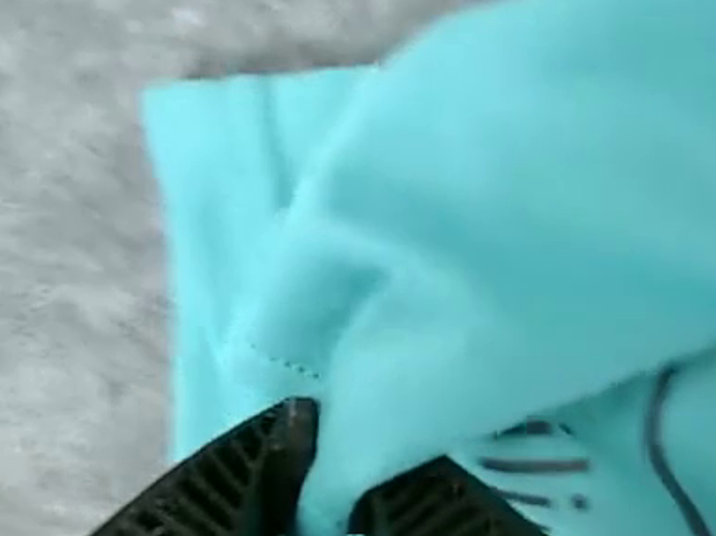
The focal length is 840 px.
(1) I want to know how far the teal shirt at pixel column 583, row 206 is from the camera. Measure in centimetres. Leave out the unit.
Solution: 12.3
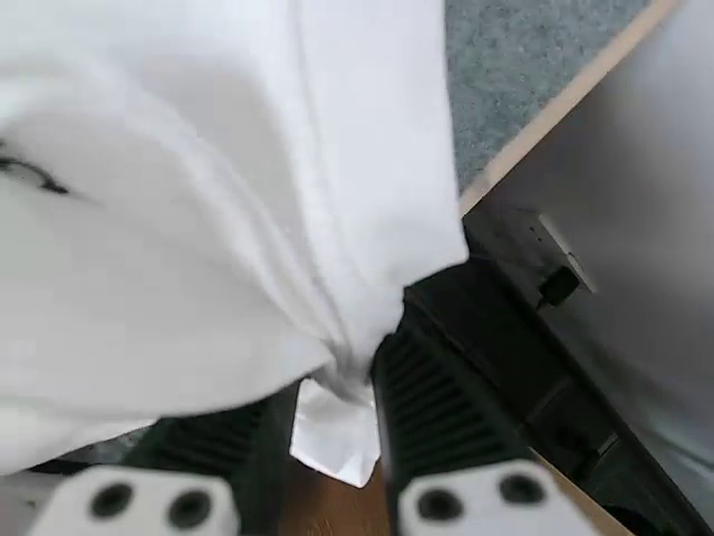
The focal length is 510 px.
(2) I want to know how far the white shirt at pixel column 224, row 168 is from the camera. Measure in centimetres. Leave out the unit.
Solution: 15.2
